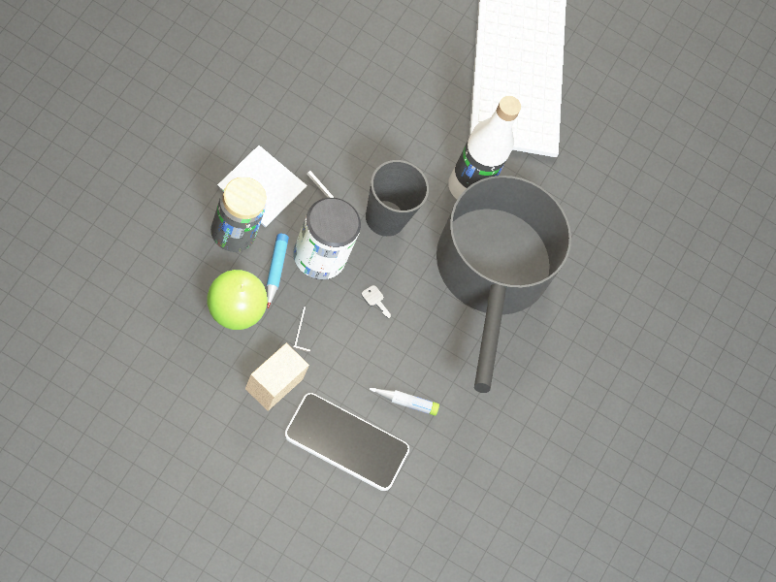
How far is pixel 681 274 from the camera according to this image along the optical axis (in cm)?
327.3

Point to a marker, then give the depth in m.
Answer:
(276, 266), 3.126 m

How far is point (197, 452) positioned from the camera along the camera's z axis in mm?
3006

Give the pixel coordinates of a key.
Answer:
(374, 299)

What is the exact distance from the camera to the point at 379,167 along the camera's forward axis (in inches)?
123.28

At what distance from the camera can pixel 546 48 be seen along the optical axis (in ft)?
11.064

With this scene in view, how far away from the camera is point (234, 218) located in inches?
120.22

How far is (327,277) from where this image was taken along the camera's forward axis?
3.144 meters

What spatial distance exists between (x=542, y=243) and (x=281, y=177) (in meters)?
0.379

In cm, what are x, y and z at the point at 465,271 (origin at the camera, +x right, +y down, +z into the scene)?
(10.4, -2.7, 311.5)

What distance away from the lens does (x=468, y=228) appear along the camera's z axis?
3.228 meters

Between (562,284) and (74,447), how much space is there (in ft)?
2.387

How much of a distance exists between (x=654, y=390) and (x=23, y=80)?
3.186 ft

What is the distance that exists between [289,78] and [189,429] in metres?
0.561

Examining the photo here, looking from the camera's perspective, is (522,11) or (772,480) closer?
(772,480)

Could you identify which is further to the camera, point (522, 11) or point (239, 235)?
point (522, 11)

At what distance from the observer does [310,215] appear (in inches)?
120.60

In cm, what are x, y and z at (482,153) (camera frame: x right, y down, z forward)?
(12.8, -18.6, 312.6)
